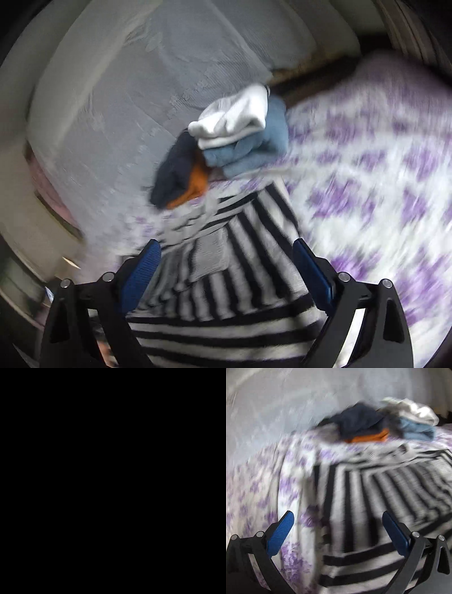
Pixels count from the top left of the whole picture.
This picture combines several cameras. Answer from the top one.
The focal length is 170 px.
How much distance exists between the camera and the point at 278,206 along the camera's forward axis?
0.683ft

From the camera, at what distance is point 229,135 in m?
0.332

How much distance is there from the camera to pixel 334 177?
0.694 ft

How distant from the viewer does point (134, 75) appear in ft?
1.680

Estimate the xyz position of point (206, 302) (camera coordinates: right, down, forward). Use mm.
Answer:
(-26, 135, 184)

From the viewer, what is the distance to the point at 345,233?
154mm

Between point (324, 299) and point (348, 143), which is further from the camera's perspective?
point (348, 143)

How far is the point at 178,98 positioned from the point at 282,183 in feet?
1.790

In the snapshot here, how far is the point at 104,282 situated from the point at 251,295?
14.9 cm

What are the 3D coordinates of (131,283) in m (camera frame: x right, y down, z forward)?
(-0.048, 0.045, 0.069)

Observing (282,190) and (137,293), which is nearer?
(137,293)

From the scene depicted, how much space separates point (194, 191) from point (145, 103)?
1.542ft

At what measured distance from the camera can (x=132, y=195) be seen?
0.853 m

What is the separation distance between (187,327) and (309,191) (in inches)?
9.81

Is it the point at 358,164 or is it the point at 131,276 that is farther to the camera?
the point at 358,164

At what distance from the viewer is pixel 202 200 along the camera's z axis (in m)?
0.414

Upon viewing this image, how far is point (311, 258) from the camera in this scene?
8.6 centimetres
